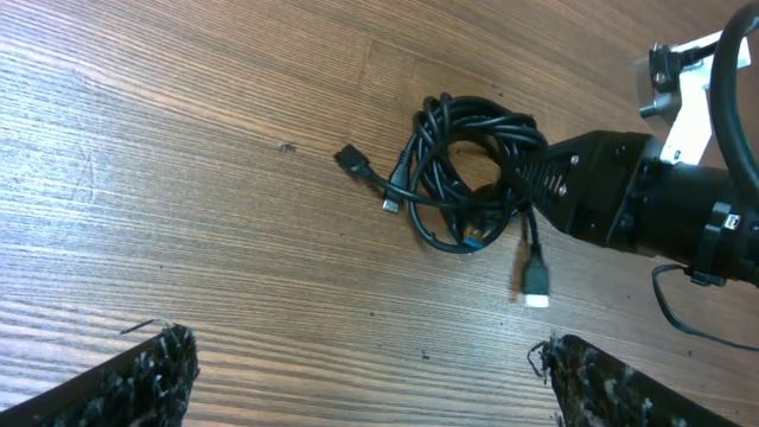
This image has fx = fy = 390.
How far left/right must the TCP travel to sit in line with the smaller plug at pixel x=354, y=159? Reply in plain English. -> The left/right gap between the gripper fingers and the smaller plug at pixel x=354, y=159 measures 1.8cm to the left.
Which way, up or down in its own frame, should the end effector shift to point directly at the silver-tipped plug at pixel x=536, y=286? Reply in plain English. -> In the gripper's own frame, pointing straight at the silver-tipped plug at pixel x=536, y=286 requires the gripper to move down.
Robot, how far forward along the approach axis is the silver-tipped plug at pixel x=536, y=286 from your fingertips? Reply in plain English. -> Along the tool axis, the silver-tipped plug at pixel x=536, y=286 sits beyond the tool tip by 19.2cm.
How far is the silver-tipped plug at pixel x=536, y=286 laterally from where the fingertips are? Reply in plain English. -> For the fingers to line up with the silver-tipped plug at pixel x=536, y=286, the hand should shift 13.2cm to the right.
